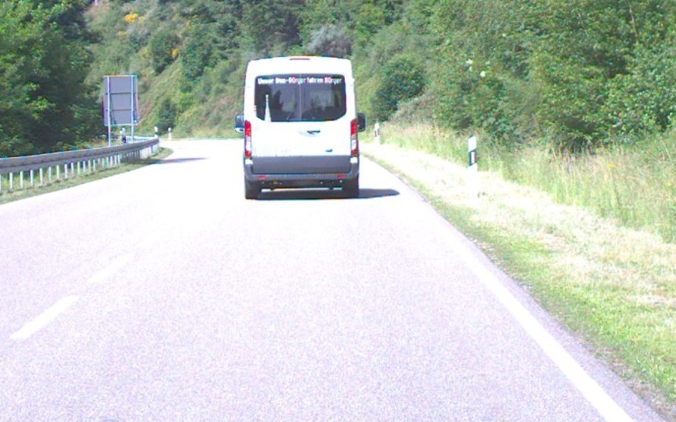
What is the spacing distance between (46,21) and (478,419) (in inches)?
2526

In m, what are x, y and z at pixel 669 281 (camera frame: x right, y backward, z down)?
(2.93, -23.03, 0.61)

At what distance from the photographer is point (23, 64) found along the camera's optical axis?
7607 centimetres

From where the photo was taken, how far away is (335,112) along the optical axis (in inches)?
1728

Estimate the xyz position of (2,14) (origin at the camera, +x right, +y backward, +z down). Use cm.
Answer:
(-906, -7010, -527)

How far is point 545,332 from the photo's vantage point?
1812 cm

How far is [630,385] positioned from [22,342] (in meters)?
4.62

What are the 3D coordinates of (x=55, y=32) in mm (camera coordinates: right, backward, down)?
(-8264, -76080, -5199)

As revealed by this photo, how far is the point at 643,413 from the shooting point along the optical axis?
524 inches

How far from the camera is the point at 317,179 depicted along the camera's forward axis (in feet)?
144

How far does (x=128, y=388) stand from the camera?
47.9 feet

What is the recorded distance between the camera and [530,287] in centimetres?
2255

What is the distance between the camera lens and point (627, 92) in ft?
161

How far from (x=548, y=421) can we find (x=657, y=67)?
1396 inches

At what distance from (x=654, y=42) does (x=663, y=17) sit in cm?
61

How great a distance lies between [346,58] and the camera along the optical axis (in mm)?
43981

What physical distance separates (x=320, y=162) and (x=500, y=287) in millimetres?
21431
